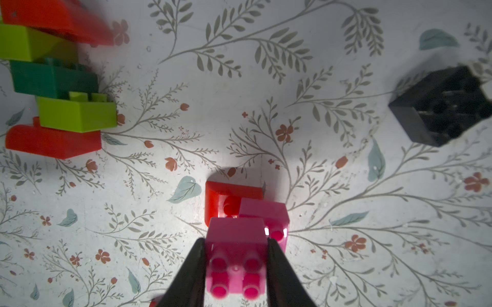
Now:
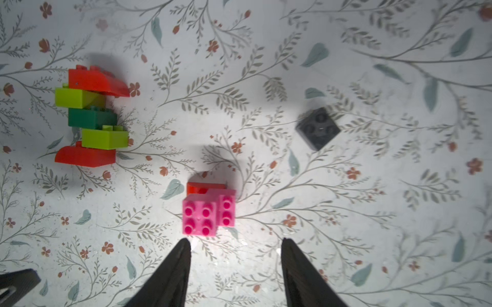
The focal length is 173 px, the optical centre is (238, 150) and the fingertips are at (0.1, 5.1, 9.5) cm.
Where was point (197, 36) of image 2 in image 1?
out of view
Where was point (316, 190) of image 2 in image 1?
[406, 204]
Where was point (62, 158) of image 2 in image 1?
[14, 143]
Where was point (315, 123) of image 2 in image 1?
[446, 96]
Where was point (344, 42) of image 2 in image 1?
out of view
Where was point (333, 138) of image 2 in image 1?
[475, 123]
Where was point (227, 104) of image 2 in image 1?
[274, 60]
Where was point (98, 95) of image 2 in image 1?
[60, 40]
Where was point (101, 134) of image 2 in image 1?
[68, 107]
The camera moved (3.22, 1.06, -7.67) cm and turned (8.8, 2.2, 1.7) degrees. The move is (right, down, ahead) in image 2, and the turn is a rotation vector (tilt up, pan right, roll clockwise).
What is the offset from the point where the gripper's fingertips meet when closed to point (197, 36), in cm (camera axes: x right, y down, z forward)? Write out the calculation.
Same point in image 1: out of view, so can't triangulate
Depth by eye ≈ 20.4 cm
Right of the camera ≈ -4.8 cm
Down from the camera ≈ -12.6 cm
Offset = (right, down, depth) − fingertips = (-4.8, -12.6, 20.4) − (0.1, 5.1, 9.5) = (-4.9, -17.7, 10.9) cm
Between the fingers? no
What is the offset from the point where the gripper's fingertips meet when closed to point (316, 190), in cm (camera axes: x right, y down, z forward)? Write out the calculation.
Same point in image 1: (406, 204)
Lens distortion: small
Corrected for the turn = (406, 204) rotated by (-8.8, -2.2, -1.7) degrees = (405, 227)
Shift in x = 405 − 316 = 89 px
Pixels from centre = 405 − 238 = 167 px
Depth = (focal length × move right − pixels from centre × move ahead) / shift = (173 × 3.22 − 167 × (-7.67)) / 89 = (557.06 − (-1280.89)) / 89 = 1837.95 / 89 = 20.7 cm
Right of the camera ≈ 9.4 cm
Down from the camera ≈ 4.5 cm
Offset = (right, down, depth) − fingertips = (9.4, 4.5, 20.7) − (0.1, 5.1, 9.5) = (9.3, -0.6, 11.2) cm
Between the fingers? no
